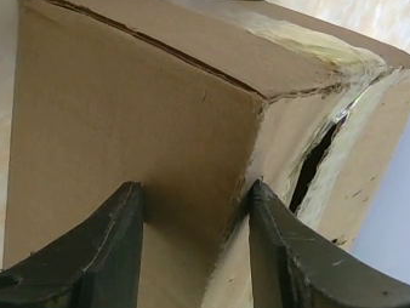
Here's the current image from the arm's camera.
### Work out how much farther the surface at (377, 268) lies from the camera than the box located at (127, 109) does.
68.1 cm

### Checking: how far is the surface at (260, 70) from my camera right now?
13.4 cm

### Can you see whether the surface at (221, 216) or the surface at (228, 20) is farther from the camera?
the surface at (228, 20)

